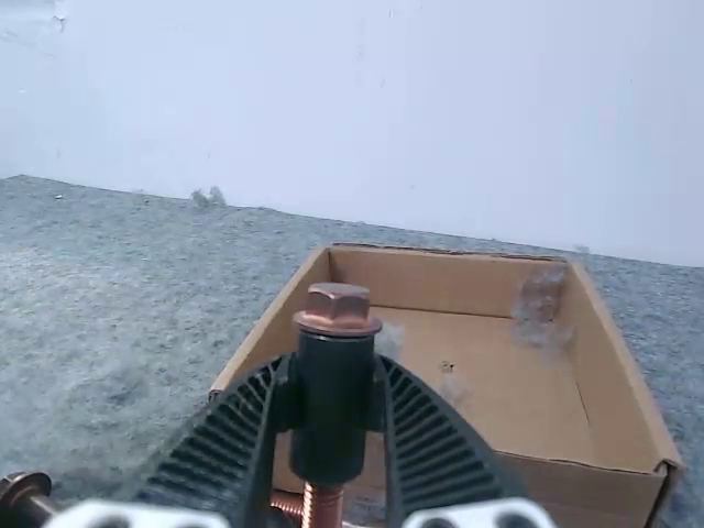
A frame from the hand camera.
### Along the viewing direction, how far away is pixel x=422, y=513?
3 in.

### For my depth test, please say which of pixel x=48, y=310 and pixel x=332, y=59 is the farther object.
Pixel x=332, y=59.

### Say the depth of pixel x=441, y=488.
3 in.

